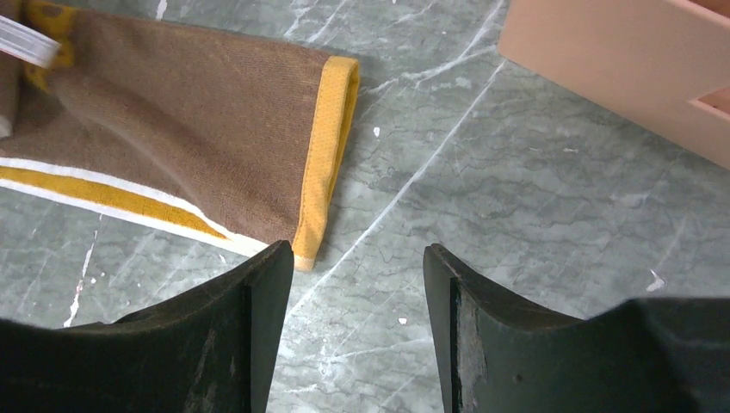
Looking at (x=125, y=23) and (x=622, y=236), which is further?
(x=125, y=23)

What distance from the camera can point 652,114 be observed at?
6.78 inches

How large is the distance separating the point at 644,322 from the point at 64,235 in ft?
1.059

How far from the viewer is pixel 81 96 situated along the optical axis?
9.10 inches

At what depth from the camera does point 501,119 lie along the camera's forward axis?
0.657 ft

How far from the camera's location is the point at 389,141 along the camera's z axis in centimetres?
21.2

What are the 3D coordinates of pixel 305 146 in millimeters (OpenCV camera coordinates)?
(-36, -32, 204)

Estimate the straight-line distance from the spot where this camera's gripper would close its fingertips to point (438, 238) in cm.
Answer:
7.2

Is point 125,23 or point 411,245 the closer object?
point 411,245

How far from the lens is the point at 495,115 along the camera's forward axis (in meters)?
0.201

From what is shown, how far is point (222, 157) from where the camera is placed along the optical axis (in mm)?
211

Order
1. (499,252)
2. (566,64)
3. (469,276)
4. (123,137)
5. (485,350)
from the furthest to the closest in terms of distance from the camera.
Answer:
(123,137)
(499,252)
(566,64)
(469,276)
(485,350)

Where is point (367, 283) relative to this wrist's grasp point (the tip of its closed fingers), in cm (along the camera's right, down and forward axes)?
(0.3, 2.6, 6.5)

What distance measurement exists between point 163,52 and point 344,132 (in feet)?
0.439

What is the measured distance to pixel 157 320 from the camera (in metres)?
0.071

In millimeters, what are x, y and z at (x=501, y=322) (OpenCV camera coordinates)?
(23, 20, 65)

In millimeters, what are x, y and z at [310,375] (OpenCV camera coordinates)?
(-36, 101, 221)

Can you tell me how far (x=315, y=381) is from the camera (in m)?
0.220

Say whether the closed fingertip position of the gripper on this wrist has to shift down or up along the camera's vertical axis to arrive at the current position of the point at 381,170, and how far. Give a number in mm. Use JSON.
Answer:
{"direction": "up", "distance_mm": 38}

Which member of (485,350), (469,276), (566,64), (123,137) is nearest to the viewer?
(485,350)

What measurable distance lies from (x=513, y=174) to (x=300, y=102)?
0.122 metres

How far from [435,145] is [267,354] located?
0.139m

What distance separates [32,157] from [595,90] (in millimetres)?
344

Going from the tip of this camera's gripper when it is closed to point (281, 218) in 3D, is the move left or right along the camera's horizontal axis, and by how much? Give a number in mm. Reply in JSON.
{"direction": "left", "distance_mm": 44}

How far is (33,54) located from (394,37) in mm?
210

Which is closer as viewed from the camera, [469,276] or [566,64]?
[469,276]

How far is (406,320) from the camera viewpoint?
8.26 inches
